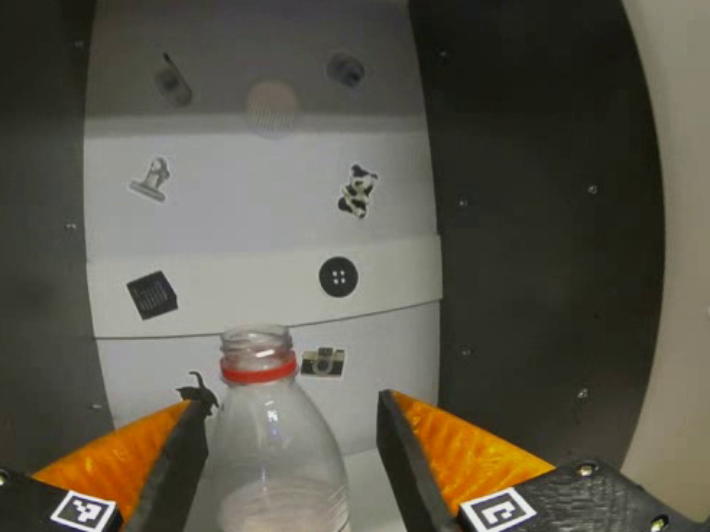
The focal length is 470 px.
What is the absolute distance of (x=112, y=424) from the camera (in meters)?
0.360

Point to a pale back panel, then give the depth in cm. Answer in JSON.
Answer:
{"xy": [258, 200], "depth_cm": 41.2}

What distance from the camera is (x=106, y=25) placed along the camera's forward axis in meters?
0.334

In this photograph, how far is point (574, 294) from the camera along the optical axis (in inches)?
12.10

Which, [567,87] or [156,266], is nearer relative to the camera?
[567,87]

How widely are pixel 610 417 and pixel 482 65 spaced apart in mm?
336

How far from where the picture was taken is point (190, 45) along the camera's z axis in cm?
37.1

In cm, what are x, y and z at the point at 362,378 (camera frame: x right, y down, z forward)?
(1.0, 13.3, 46.8)

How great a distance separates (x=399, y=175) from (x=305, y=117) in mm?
117

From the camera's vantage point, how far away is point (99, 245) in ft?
1.164

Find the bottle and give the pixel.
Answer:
(279, 496)

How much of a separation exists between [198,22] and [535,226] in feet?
1.238

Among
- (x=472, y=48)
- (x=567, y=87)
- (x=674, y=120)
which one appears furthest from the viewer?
(x=472, y=48)

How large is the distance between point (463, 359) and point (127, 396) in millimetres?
319

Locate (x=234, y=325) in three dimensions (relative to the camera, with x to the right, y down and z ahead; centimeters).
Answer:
(-10.7, 6.5, 41.0)

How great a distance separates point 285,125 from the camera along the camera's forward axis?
0.416m

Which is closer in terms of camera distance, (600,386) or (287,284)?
(600,386)

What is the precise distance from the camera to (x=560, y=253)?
1.042 ft

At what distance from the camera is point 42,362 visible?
220 mm
